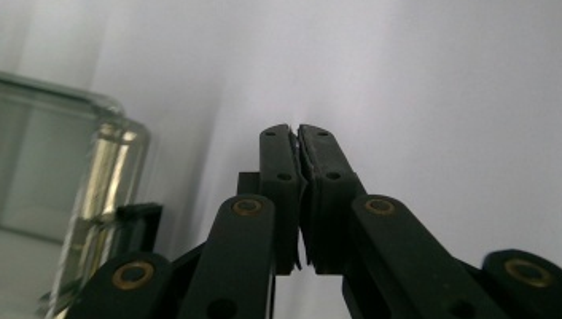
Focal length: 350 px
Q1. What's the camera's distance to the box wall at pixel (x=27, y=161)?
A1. 12.0cm.

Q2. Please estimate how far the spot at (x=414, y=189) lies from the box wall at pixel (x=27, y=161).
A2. 13.8cm.

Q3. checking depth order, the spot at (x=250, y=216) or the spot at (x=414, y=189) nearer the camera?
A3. The spot at (x=250, y=216).

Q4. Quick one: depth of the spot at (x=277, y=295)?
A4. 12.2cm.

